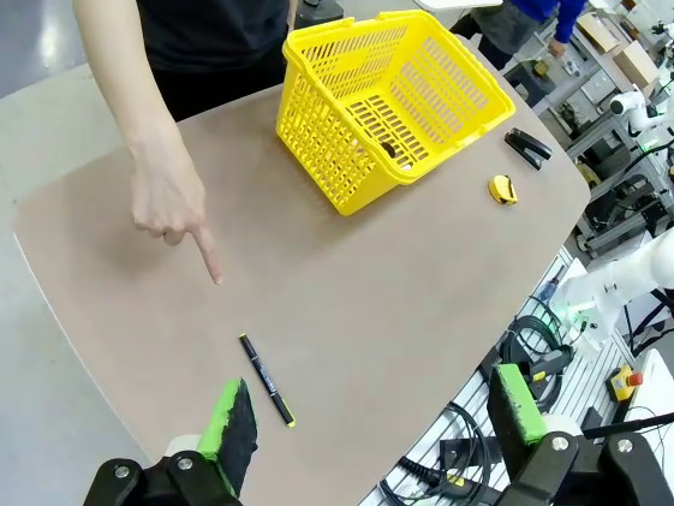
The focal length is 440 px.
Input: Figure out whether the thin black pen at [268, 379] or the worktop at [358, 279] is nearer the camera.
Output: The thin black pen
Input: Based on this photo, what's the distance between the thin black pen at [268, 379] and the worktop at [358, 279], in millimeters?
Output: 207 mm
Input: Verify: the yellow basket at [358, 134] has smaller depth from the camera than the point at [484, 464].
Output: Yes
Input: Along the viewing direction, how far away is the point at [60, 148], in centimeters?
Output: 141.4 cm
